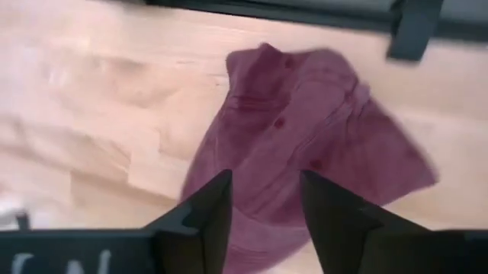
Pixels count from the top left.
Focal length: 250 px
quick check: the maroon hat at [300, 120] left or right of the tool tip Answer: Right.
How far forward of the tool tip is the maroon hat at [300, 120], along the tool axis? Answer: Approximately 9.0 cm.
